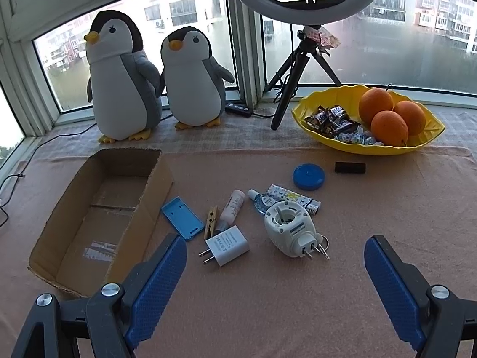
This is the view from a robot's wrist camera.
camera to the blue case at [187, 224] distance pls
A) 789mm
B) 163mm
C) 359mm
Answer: C) 359mm
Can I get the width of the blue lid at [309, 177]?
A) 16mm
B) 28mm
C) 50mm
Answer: C) 50mm
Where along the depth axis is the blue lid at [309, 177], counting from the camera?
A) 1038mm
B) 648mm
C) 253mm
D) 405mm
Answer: D) 405mm
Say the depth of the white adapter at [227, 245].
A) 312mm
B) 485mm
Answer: A) 312mm
